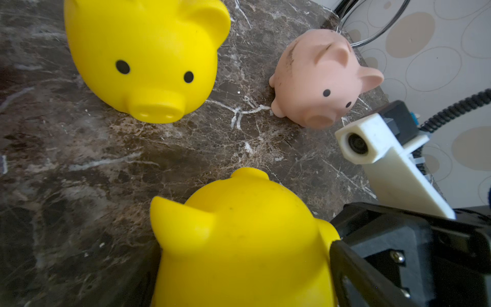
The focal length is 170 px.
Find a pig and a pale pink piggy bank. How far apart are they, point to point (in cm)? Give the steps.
Pig: pixel (144, 46), depth: about 9.6 cm
Pale pink piggy bank: pixel (319, 79), depth: about 18.5 cm
Gap in the image plane: about 13.9 cm
Depth gap = 18.5 - 9.6 = 8.9 cm
Total distance = sqrt(gap in the image plane^2 + depth gap^2) = sqrt(13.9^2 + 8.9^2) = 16.5 cm
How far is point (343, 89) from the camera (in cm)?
18.9
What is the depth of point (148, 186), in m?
0.149
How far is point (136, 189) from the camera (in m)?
0.144
